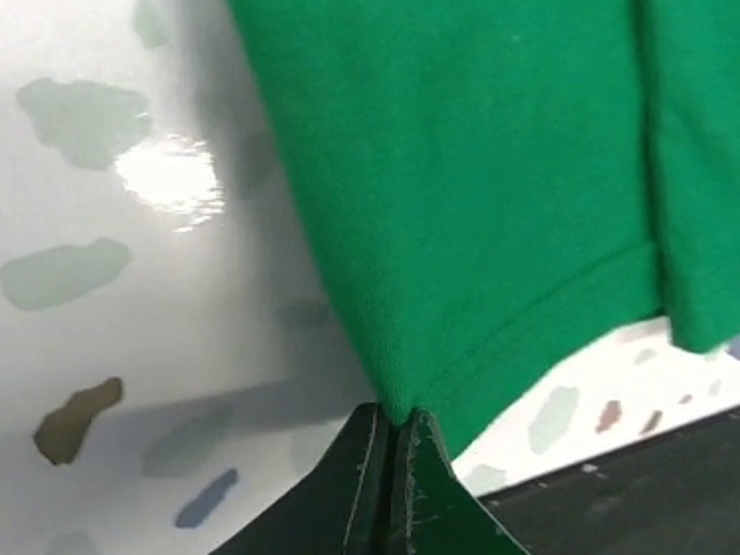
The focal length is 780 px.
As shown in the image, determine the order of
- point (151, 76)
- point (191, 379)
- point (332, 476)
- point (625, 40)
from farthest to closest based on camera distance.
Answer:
1. point (625, 40)
2. point (191, 379)
3. point (151, 76)
4. point (332, 476)

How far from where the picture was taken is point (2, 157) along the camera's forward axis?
0.420 ft

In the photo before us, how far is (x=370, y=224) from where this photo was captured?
0.15 metres

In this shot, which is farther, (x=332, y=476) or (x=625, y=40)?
(x=625, y=40)

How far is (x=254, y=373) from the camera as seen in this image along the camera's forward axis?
0.16m

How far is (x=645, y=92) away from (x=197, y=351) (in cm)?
11.9

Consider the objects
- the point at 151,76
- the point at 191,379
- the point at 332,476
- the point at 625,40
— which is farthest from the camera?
the point at 625,40

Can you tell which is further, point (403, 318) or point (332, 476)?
point (403, 318)

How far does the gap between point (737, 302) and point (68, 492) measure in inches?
6.57

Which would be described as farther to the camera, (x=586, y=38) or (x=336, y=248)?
(x=586, y=38)

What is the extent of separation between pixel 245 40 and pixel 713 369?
0.592 ft

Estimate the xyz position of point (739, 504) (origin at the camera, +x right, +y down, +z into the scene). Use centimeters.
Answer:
(13.3, 8.2, 26.5)

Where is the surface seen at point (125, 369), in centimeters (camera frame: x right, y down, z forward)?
(-4.5, 1.7, 14.8)

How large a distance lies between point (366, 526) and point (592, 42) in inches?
5.00

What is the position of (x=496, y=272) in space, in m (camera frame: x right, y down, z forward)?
(0.029, -0.001, 0.175)

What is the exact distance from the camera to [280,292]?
6.23 inches

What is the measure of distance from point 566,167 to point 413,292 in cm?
5.0

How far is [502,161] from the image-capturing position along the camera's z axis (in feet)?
0.56

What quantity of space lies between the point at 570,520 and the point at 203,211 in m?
0.14

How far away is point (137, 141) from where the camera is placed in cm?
13.7

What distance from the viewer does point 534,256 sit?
0.18 metres

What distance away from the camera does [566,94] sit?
172 millimetres

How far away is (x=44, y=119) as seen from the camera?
5.08 inches
